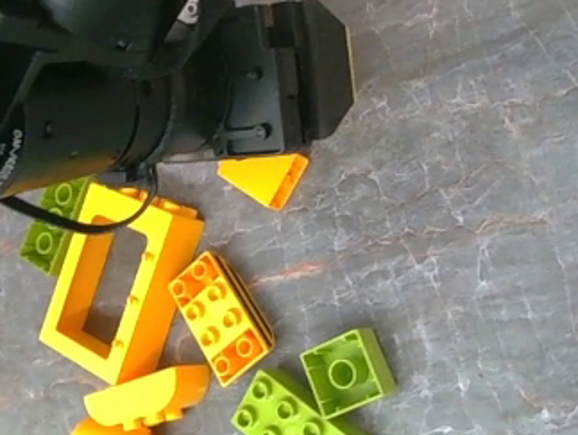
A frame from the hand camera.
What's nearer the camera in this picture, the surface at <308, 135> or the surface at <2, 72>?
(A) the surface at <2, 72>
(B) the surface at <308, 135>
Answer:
(A) the surface at <2, 72>
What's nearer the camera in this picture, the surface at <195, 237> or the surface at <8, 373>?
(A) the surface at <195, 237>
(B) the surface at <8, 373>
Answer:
(A) the surface at <195, 237>
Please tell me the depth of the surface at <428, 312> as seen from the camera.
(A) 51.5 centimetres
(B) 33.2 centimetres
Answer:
(B) 33.2 centimetres
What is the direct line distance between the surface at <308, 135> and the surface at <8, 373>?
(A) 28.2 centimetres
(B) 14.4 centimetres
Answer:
(A) 28.2 centimetres
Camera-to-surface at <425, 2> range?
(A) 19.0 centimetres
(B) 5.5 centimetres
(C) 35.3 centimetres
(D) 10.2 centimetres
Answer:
(C) 35.3 centimetres
